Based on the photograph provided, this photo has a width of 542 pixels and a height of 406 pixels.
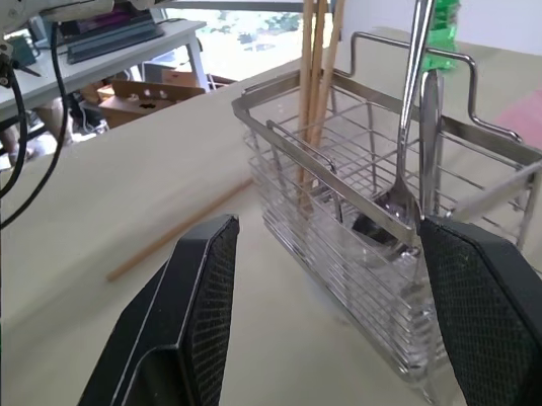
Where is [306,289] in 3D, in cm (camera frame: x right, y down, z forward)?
(2.9, 7.1, 32.9)

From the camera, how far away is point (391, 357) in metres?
0.26

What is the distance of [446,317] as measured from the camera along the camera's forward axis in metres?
0.09

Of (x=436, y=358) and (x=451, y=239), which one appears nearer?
(x=451, y=239)

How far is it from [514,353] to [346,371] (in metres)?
0.22

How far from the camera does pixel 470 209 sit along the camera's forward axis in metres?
0.18

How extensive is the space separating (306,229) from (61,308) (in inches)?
9.48

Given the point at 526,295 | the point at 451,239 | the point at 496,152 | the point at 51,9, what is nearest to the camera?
the point at 526,295

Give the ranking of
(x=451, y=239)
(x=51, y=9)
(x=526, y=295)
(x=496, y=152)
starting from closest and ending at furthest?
1. (x=526, y=295)
2. (x=451, y=239)
3. (x=496, y=152)
4. (x=51, y=9)

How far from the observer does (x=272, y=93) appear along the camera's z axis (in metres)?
0.32

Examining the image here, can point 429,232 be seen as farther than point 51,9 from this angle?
No

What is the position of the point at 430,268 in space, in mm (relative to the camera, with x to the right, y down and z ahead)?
(38, 16, 95)

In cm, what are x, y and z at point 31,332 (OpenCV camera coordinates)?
(-21.1, 11.5, 34.9)

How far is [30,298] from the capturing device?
384 mm

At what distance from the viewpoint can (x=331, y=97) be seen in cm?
33.2

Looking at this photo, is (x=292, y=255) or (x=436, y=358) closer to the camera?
(x=436, y=358)

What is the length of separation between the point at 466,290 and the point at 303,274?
0.888 ft

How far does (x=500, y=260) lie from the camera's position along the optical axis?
70 mm

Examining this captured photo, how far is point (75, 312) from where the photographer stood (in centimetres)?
35.7

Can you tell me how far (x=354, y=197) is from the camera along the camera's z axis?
20.5cm

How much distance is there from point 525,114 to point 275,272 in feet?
1.17

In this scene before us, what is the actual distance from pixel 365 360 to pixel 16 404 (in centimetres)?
26.0

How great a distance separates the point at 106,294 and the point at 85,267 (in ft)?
0.17
